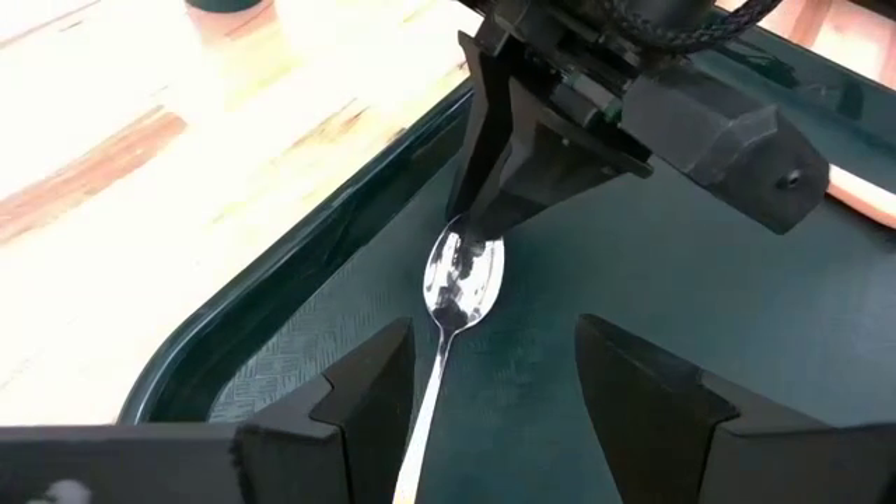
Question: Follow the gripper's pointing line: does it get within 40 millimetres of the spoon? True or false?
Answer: true

